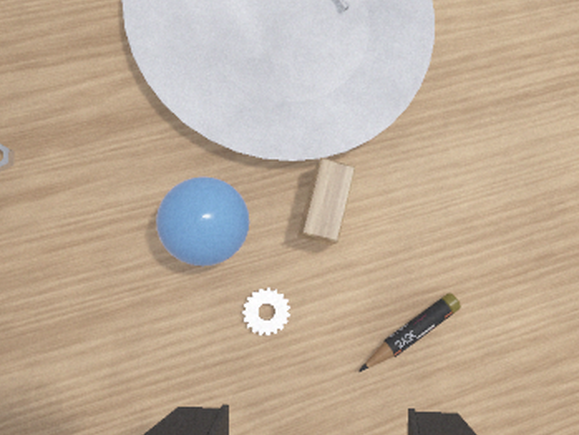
What's the z-distance of the marker @ (x=413, y=329) from the camera?
A: 161.0 cm B: 77.2 cm C: 17.8 cm D: 37.0 cm
D

The gear @ (x=271, y=322) is how far from the camera?
A: 37.2 cm B: 9.8 cm C: 19.0 cm D: 72.5 cm
A

Camera-to-plate @ (x=271, y=15) range?
A: 19.9 cm B: 39.9 cm
B

Check if the ball @ (x=203, y=221) is closer to camera than the spot at pixel (x=518, y=258).
A: Yes B: No
A

